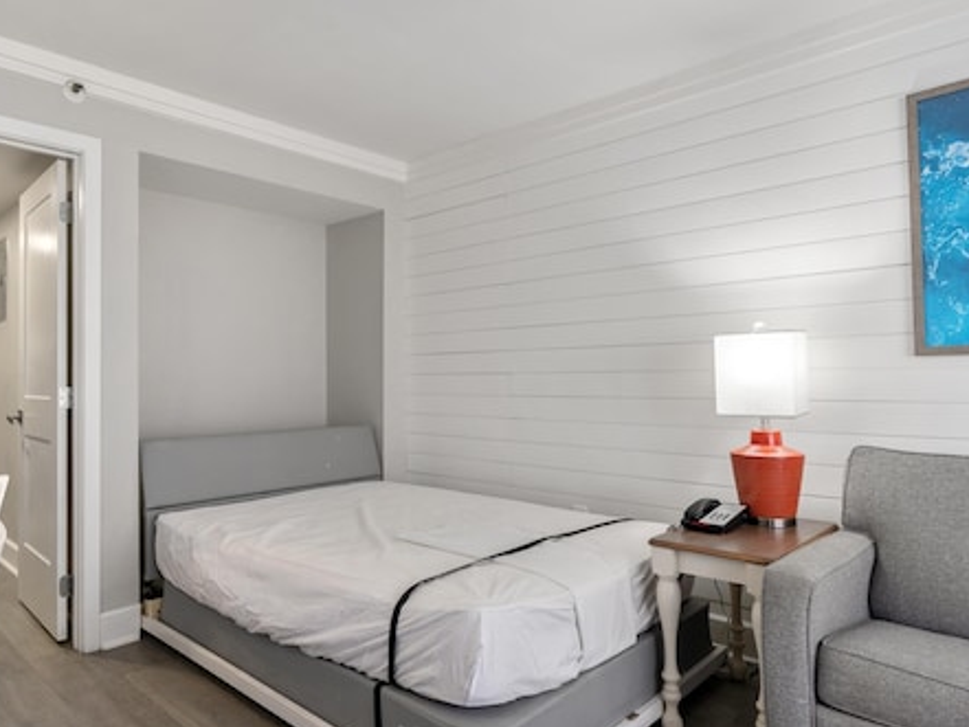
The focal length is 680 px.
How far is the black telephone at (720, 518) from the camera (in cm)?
236.1
